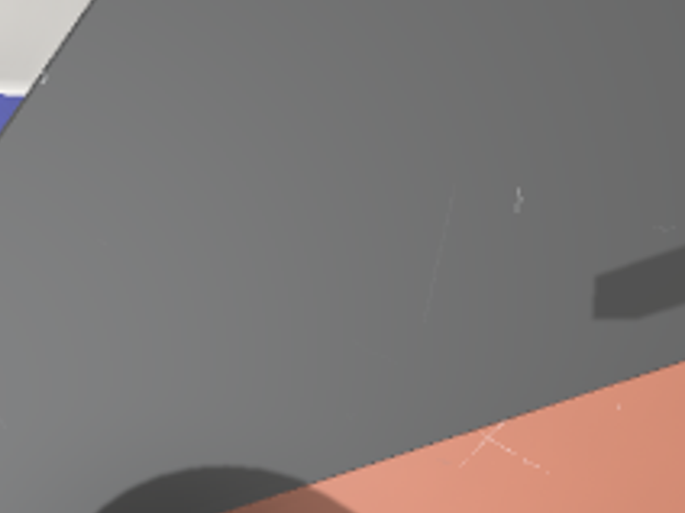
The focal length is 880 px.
The point at <27, 433> is more remote from the camera than the point at <541, 24> by 41 mm.
The estimated depth of the point at <111, 298> from the camera is 294 mm.
The picture puts the point at <447, 301> at a depth of 281 mm.
The distance of the point at <447, 301> from the point at <111, 298> is about 109 mm.
Measured point to point, the point at <541, 24> and the point at <27, 433> are 213 mm apart.
